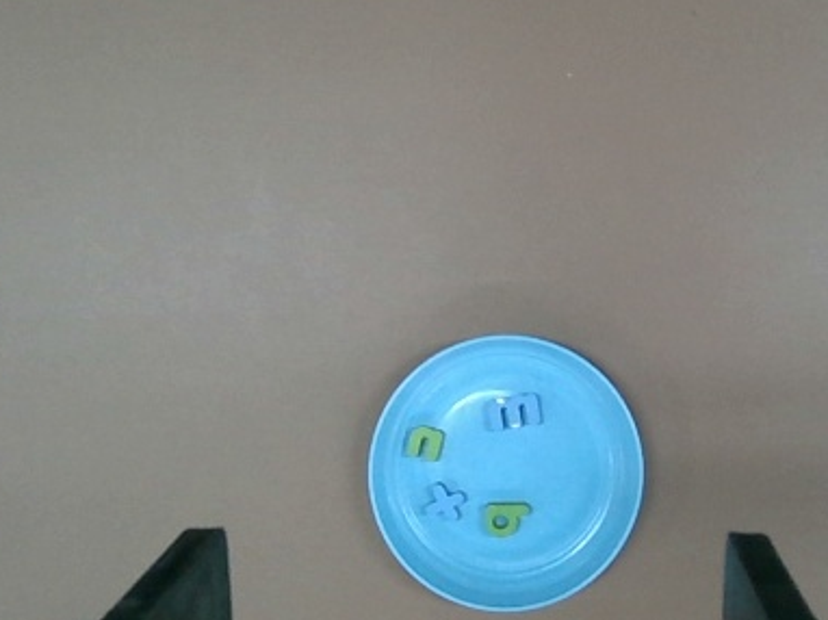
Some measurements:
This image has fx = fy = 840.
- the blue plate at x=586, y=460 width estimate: 20.1cm
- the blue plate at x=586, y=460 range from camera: 63.3cm
